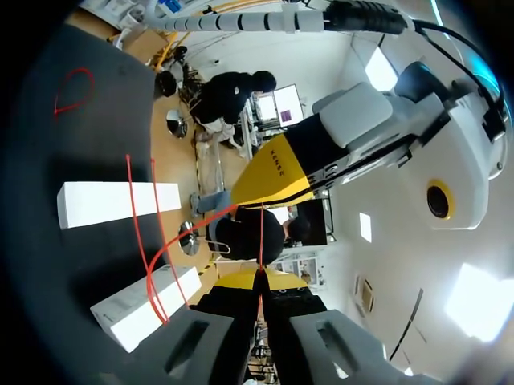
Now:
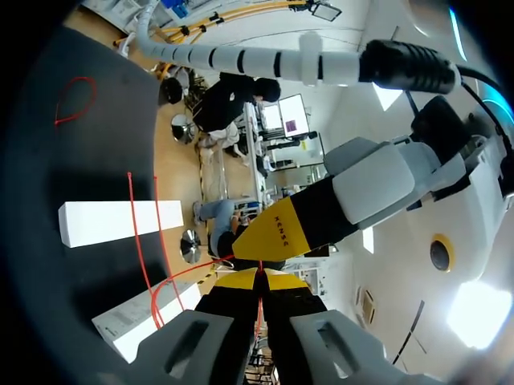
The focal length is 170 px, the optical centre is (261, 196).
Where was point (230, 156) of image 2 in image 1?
[225, 147]
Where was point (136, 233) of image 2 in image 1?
[135, 215]
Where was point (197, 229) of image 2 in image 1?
[194, 221]
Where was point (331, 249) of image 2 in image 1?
[329, 239]
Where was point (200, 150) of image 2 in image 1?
[196, 143]
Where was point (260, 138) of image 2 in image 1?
[255, 128]
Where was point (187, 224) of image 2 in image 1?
[184, 215]
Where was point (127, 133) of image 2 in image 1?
[125, 121]
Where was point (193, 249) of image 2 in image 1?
[191, 240]
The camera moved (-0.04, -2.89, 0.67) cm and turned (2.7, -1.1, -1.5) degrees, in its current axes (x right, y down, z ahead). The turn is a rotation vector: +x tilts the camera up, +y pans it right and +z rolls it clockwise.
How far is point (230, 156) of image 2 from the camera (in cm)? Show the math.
Same point in image 1: (225, 147)
Lens distortion: small
With the camera's turn undone = (225, 147) rotated by (-2.7, 1.1, 1.5) degrees = (230, 155)
Parallax in y = 155 − 156 = -1 px, too small to triangulate
Estimated depth ≈ 327.8 cm
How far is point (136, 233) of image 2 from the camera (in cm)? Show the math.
Same point in image 1: (135, 215)
Lens distortion: too large to triangulate
Estimated depth ≈ 23.0 cm
